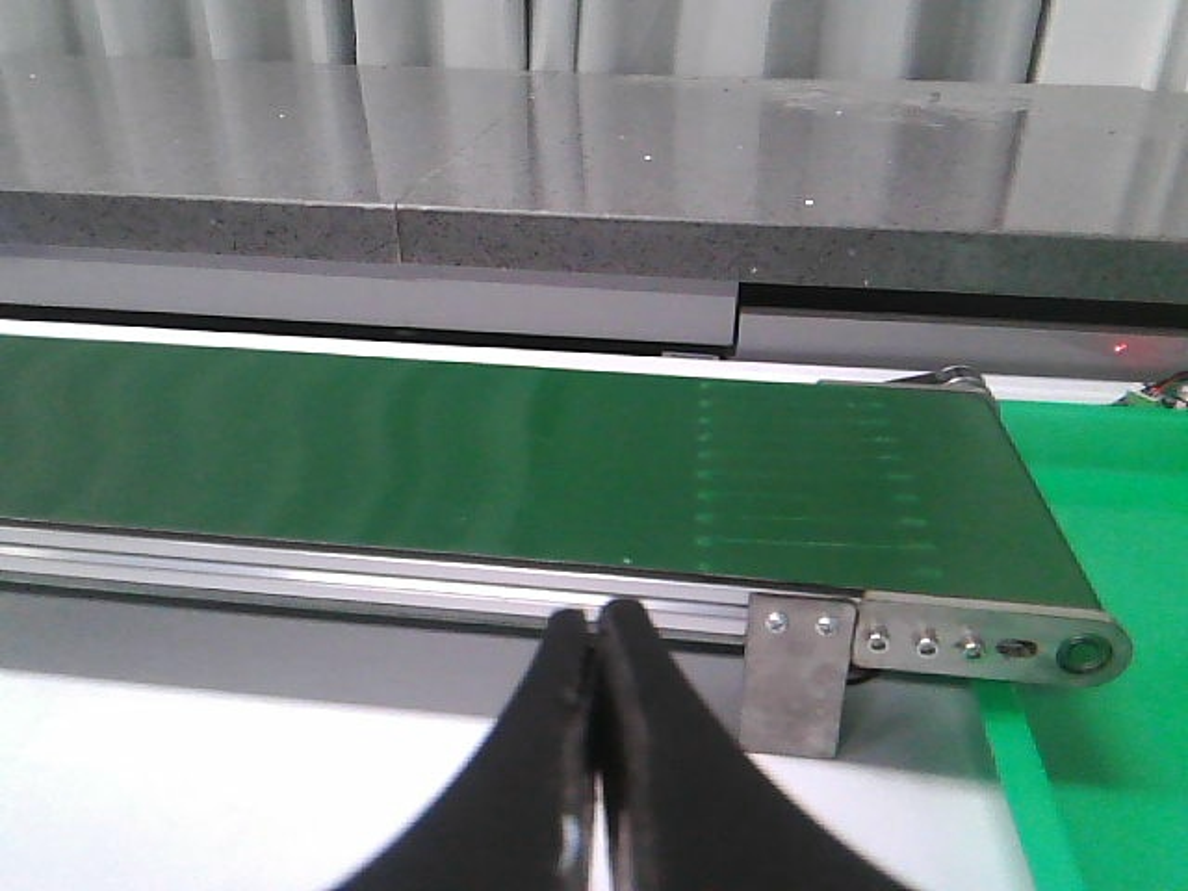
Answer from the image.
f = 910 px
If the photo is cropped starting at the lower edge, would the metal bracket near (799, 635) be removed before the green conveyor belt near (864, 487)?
yes

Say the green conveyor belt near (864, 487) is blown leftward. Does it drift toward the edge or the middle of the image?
the middle

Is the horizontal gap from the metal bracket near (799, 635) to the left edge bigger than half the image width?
yes

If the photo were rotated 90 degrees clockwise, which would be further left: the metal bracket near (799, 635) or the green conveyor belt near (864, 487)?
the metal bracket

